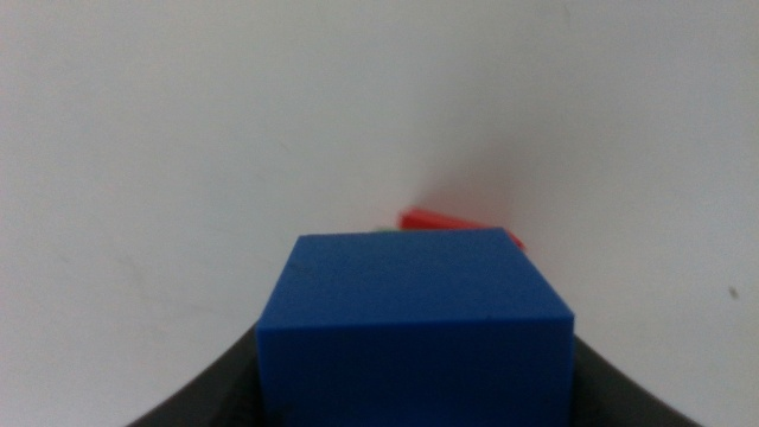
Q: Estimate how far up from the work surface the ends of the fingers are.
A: 5.4 inches
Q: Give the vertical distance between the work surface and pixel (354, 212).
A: 0.0 inches
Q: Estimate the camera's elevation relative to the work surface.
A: 10.0 inches
